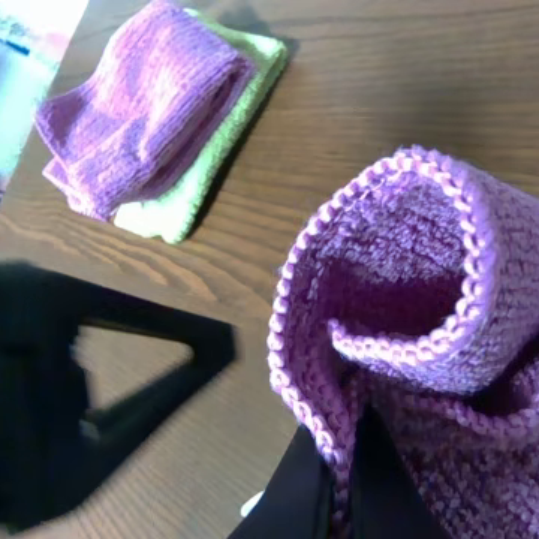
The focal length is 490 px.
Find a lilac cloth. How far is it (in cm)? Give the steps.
Location: (126, 128)
Endpoints: (61, 191), (216, 36)
Apparent size = √((216 - 61)² + (191 - 36)²) = 219 px
Real size ≈ 15.1 cm
Depth = focal length × real size / apparent size = 490 × 15.1 / 219 = 33.8 cm
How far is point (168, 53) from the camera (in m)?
0.33
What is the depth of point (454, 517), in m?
0.10
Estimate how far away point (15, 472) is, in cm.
10.8
